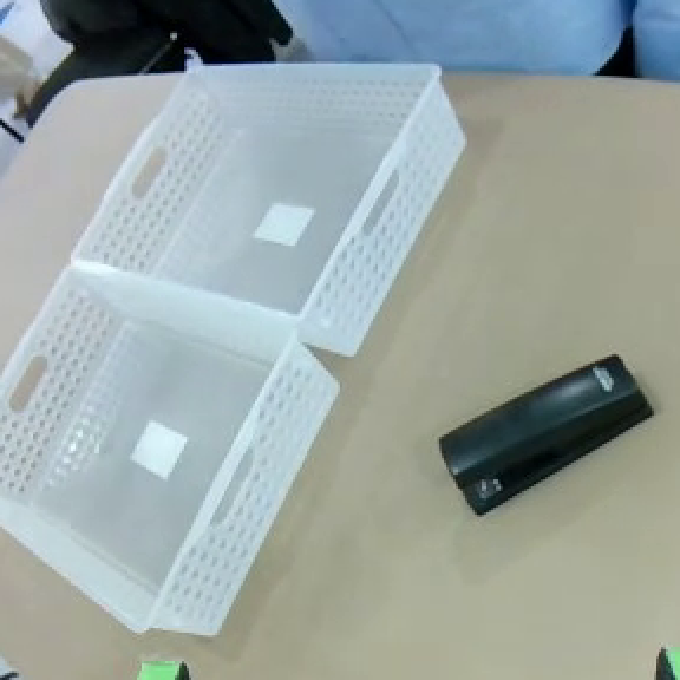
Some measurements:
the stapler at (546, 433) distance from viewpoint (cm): 45.7
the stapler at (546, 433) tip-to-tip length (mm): 113
